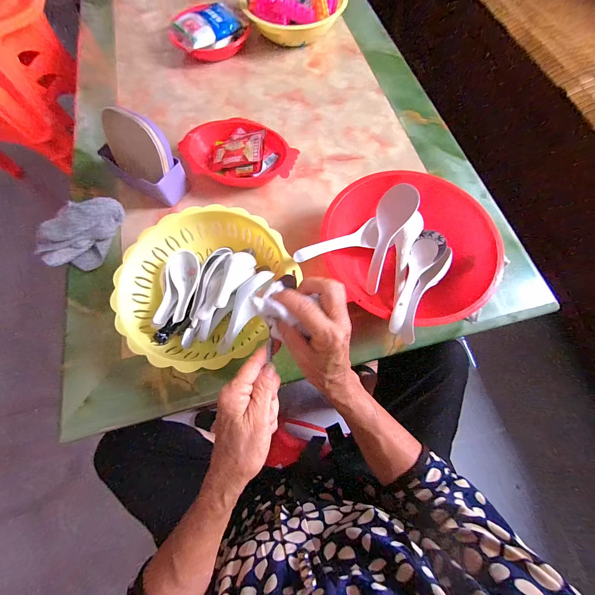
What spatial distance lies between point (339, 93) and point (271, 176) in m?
0.306

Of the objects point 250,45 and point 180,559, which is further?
point 250,45

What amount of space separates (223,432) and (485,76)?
125.3 cm

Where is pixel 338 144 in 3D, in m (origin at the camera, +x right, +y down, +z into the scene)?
(0.084, -0.318, 0.542)

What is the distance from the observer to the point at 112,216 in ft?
1.475

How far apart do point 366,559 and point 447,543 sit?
0.077 m

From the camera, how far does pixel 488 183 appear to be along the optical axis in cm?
93.7

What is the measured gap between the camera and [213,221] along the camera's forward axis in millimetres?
432

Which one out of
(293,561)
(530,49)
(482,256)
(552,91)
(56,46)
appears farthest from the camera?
(56,46)

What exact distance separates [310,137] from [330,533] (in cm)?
64.4

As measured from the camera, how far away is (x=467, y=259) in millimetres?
394

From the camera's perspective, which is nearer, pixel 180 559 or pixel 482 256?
pixel 180 559

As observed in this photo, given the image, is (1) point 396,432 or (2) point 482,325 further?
(2) point 482,325

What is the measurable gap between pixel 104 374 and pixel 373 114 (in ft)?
2.327

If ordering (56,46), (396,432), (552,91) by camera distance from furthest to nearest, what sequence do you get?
(56,46)
(552,91)
(396,432)

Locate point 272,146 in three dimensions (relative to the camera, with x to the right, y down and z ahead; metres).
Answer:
(-0.048, -0.283, 0.491)

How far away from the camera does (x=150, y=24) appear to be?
705 millimetres

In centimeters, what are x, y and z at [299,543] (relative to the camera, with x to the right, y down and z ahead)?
(0.2, 25.4, 27.1)

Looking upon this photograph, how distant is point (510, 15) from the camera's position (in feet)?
2.555

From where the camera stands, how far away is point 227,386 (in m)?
0.241

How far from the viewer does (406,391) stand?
1.696ft

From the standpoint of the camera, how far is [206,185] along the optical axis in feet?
1.626

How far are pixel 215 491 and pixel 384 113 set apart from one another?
0.710 meters
